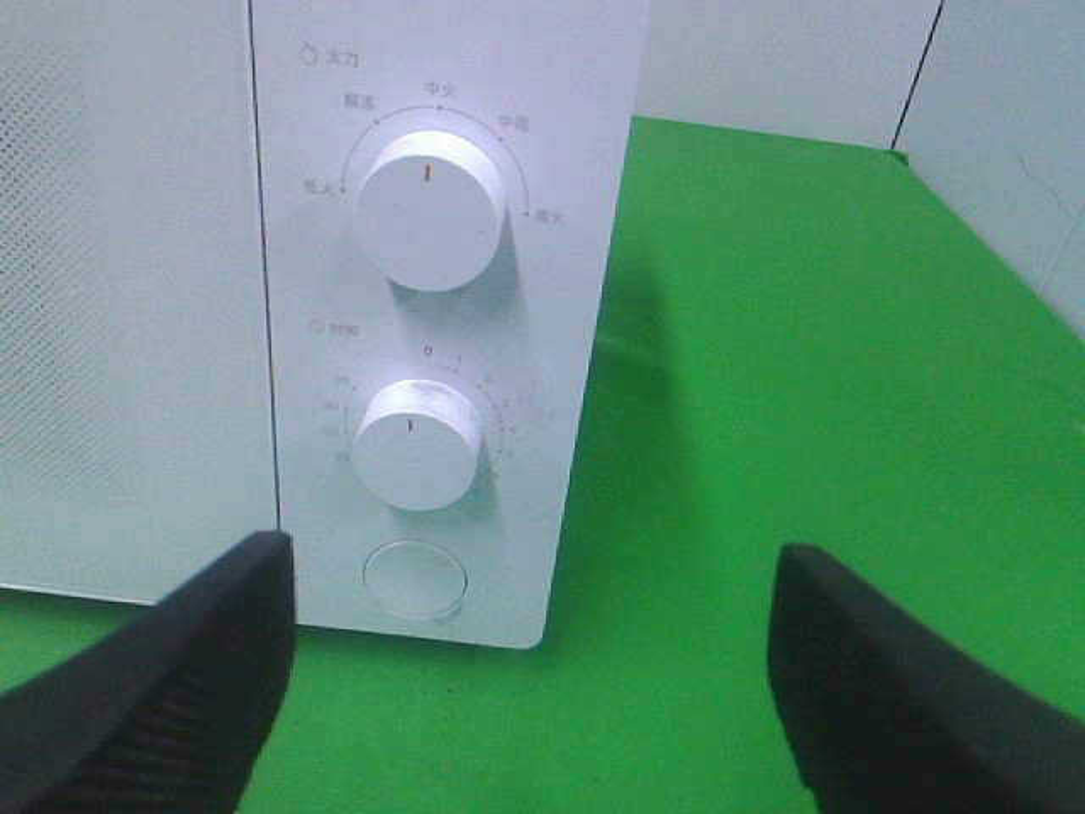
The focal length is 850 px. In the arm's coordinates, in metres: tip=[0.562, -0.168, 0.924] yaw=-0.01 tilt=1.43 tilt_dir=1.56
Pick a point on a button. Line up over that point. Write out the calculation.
Button: pixel (414, 577)
Where the gripper would land: below the picture
Offset right in the picture ≈ -0.032 m
Offset up in the picture ≈ 0.127 m
Picture right, in the arm's axes = (cos(yaw), sin(yaw)) = (cos(-0.01), sin(-0.01)) = (1.000, -0.010)
Picture up, in the arm's axes = (-sin(yaw), cos(yaw)) = (0.010, 1.000)
Move = offset right × picture right + offset up × picture up = -0.032 × (1.000, -0.010) + 0.127 × (0.010, 1.000) = (-0.031, 0.127) m
New position = tip + move = (0.562, -0.168) + (-0.031, 0.127) = (0.531, -0.041) m
Distance to move = √((-0.031)² + 0.127²) = 0.131 m
Already lined up (within 0.02 m)? 0.131 ≥ 0.02, so no
